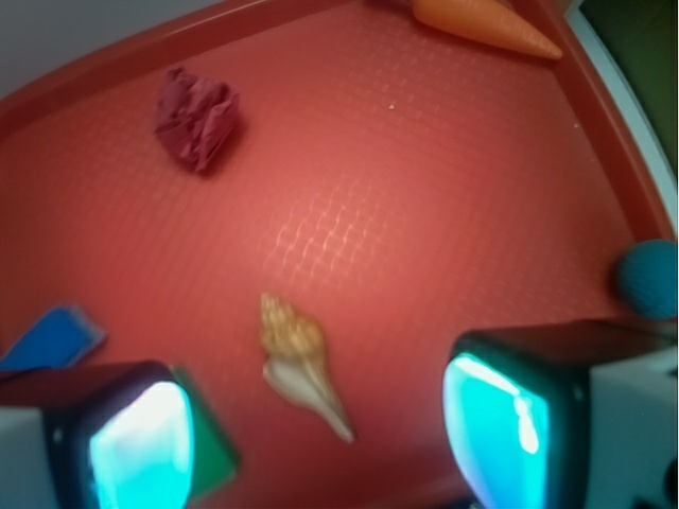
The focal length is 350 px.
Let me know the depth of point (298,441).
About 18.1 centimetres
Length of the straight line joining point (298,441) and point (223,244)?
About 11.4 centimetres
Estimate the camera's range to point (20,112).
About 21.3 centimetres
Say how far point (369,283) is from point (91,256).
About 16.3 centimetres
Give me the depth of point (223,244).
About 19.9 centimetres
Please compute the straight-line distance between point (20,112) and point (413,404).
About 30.6 centimetres
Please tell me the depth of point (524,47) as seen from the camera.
About 19.4 centimetres
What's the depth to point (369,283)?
About 19.2 centimetres
